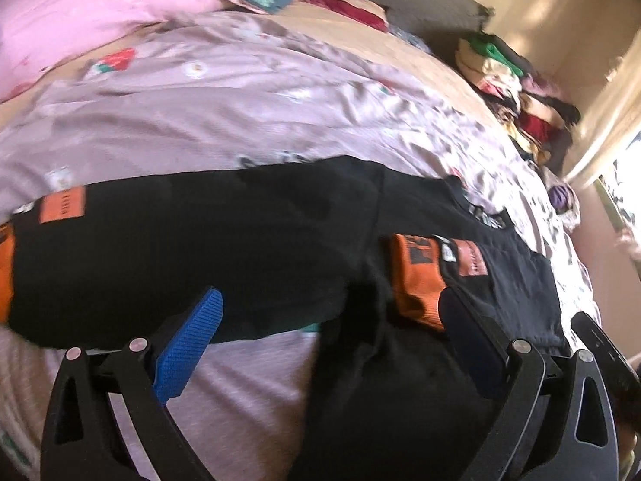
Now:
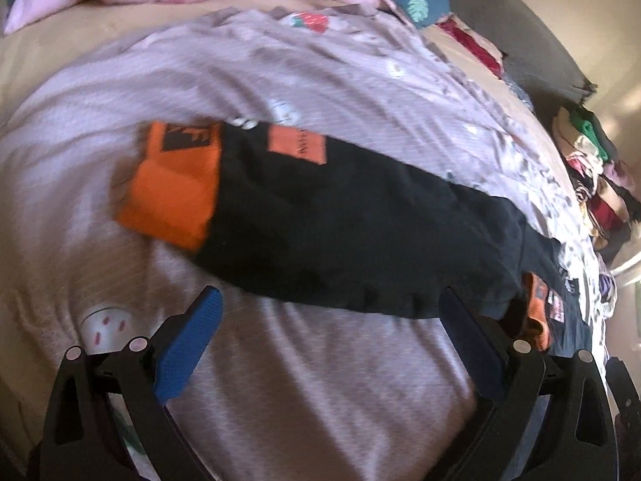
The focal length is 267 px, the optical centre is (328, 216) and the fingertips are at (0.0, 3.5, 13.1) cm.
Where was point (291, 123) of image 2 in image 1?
[65, 186]
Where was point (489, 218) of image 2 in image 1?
[301, 191]
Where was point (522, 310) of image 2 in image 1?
[372, 295]
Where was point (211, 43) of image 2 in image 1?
[23, 133]
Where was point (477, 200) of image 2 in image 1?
[280, 176]
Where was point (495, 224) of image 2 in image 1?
[313, 195]
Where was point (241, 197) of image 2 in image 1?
[28, 271]
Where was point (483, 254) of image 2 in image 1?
[278, 243]
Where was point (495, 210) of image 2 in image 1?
[313, 177]
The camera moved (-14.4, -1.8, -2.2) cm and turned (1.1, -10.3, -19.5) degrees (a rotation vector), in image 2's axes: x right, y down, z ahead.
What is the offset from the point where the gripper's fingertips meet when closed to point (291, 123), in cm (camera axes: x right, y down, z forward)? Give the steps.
Same point in image 1: (65, 186)
Lens distortion: too large to triangulate
Depth ≈ 19.4 cm
Right of the camera ≈ -2.9 cm
Down from the camera ≈ -7.2 cm
Offset = (right, down, depth) − fingertips = (-2.9, -7.2, 19.4) − (0.0, 3.5, 13.1) = (-2.9, -10.7, 6.3) cm
Is that point where the fingertips would close? no
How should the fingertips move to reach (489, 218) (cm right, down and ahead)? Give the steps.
Same point in image 1: (301, 191)
Lens distortion: too large to triangulate
Depth ≈ 24.4 cm
Right of the camera ≈ 16.8 cm
Down from the camera ≈ 0.2 cm
Offset = (right, down, depth) − fingertips = (16.8, 0.2, 24.4) − (0.0, 3.5, 13.1) = (16.8, -3.3, 11.3) cm
Is that point where the fingertips would close? no
